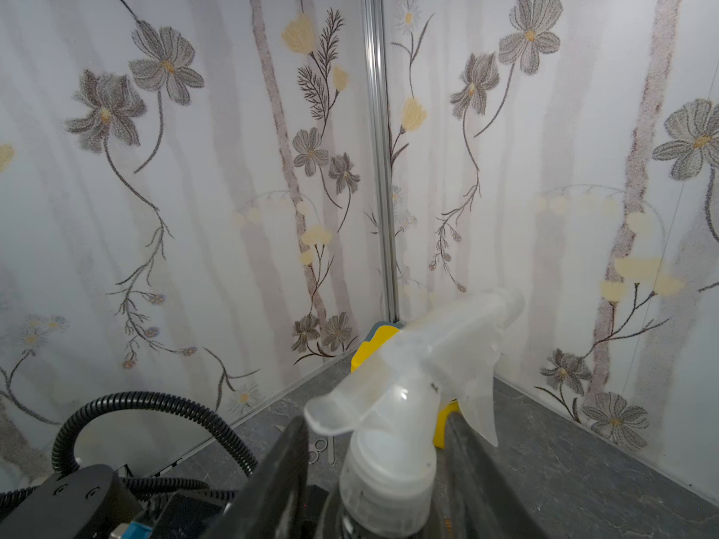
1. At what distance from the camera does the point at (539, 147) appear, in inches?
21.1 inches.
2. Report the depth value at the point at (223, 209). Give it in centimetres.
63.3 centimetres.
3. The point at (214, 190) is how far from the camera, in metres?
0.614 metres.
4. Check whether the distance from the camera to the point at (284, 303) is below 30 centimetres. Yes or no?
No.
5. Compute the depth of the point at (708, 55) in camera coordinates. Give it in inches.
14.1 inches.
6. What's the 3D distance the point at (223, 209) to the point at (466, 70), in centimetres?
55.5 centimetres.
